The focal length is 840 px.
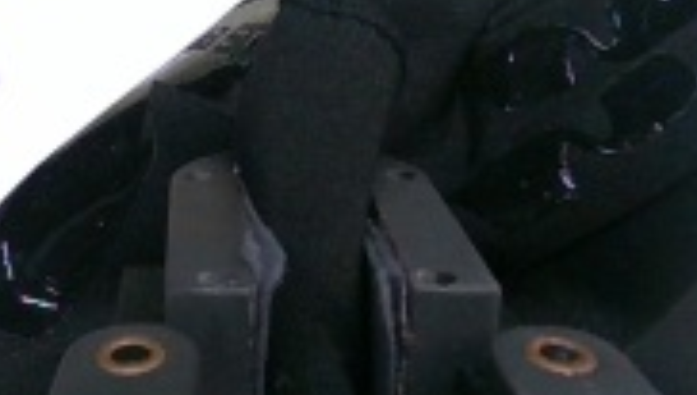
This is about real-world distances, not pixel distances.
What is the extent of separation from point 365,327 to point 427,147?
0.05 meters

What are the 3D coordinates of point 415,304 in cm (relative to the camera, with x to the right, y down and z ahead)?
(0.6, 1.0, 8.0)

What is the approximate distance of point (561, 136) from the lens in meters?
0.14

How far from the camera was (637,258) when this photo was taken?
0.463 feet

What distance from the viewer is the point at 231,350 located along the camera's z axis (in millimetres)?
79

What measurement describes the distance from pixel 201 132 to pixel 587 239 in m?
0.07

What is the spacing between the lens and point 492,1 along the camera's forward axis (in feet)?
0.44

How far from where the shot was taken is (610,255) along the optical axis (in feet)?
0.47

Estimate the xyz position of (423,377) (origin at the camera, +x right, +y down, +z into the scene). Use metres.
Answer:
(0.007, 0.017, 0.081)

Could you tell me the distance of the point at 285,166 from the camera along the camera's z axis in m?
0.09

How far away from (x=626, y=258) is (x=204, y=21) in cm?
17.9

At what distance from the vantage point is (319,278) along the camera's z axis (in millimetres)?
89

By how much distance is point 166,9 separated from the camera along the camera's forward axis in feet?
0.92

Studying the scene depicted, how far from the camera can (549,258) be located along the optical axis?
5.56 inches

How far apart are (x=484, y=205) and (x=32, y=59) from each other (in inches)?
7.11

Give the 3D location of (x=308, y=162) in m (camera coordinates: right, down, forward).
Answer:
(-0.005, -0.004, 0.094)
